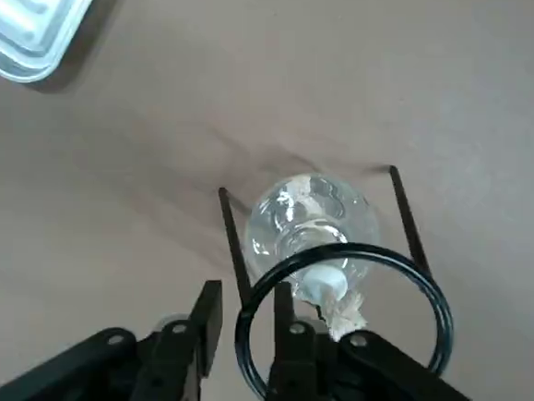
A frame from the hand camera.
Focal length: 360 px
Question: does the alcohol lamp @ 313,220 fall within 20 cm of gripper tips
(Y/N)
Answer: Y

